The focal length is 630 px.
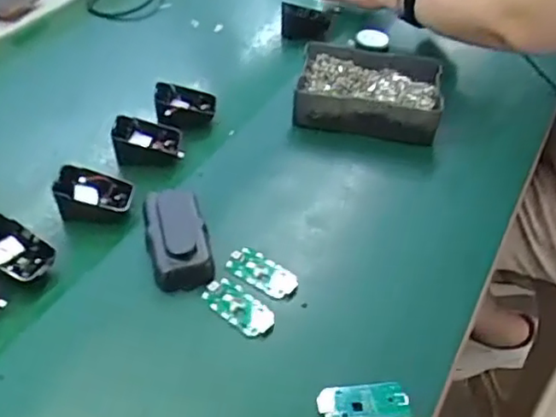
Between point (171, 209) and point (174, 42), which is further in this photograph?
point (174, 42)

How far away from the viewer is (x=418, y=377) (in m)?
0.755

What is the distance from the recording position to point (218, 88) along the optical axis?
1.012 meters

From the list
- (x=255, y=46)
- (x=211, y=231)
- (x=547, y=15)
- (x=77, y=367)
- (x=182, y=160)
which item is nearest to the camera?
(x=77, y=367)

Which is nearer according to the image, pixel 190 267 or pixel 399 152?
pixel 190 267

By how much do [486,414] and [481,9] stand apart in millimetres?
751

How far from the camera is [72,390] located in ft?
1.470

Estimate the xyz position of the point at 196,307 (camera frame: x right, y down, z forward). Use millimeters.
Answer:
(-66, 80, 506)

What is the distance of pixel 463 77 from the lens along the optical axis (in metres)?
0.819

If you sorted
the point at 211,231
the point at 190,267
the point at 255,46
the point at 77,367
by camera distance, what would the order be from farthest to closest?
the point at 255,46 > the point at 211,231 > the point at 190,267 > the point at 77,367

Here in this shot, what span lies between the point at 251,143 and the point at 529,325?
67.7 cm

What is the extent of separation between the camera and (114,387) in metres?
0.454

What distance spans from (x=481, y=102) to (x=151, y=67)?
0.485 m

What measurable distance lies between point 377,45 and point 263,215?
0.330 m

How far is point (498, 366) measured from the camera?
1.129 meters

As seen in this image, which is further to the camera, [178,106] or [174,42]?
[174,42]

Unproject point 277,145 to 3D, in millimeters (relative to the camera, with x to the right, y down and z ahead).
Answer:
(-1, -69, 687)

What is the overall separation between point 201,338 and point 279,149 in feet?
0.853

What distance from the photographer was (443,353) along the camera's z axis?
0.764 metres

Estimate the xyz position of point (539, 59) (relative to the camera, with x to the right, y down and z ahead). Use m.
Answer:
(0.343, -0.196, 0.829)

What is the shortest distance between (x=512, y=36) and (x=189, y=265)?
0.558 metres

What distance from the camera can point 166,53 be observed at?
961 mm

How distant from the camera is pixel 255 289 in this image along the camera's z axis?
0.525m
